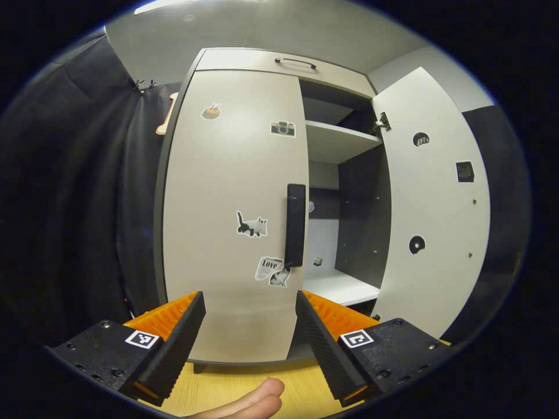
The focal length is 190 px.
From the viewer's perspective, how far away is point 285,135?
0.314 m

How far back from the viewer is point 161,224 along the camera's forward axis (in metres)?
0.255

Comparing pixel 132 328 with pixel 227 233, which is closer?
pixel 132 328

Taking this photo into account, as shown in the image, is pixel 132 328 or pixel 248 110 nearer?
pixel 132 328

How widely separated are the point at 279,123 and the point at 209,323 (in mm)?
449

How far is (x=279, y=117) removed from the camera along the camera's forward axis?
1.033 ft

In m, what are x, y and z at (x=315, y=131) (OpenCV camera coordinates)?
(0.089, -0.204, 0.396)

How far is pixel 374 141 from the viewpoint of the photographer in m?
0.404

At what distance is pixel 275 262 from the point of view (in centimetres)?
30.0

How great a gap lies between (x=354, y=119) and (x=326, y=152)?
0.546ft

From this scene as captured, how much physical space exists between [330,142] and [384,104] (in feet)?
0.677

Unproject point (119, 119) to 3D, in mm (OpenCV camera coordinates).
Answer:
(-679, -473, 495)

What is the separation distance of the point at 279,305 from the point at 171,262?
21.1 cm

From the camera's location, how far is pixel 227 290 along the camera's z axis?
27.9cm

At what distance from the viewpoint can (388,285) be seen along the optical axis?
0.361 metres

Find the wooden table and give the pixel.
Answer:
(239, 384)

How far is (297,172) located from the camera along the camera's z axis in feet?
1.030

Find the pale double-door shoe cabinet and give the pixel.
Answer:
(251, 61)

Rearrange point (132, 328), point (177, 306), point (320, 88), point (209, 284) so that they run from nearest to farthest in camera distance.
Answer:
point (132, 328)
point (177, 306)
point (209, 284)
point (320, 88)

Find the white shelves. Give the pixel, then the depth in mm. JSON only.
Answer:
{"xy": [338, 139], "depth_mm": 432}
